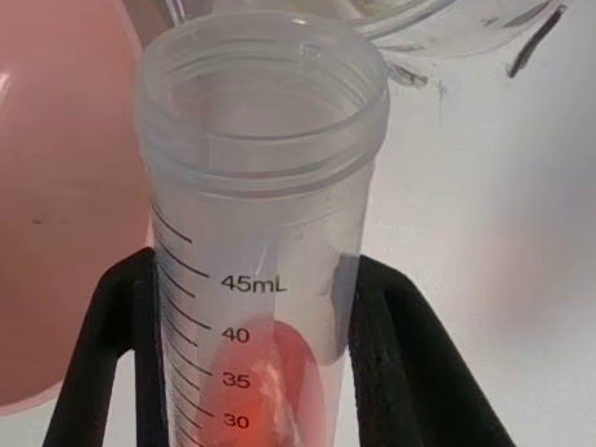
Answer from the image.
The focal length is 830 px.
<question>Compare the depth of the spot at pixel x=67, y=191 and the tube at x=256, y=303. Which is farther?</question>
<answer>The spot at pixel x=67, y=191.</answer>
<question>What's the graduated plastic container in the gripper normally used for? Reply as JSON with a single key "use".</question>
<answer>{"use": "holding and measuring small volumes of liquid or samples"}</answer>
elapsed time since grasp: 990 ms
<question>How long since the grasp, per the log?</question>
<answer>990 ms</answer>
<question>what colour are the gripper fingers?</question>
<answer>The gripper fingers are black.</answer>
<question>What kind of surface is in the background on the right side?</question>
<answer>It's a plain, light-coloured, whitish surface.</answer>
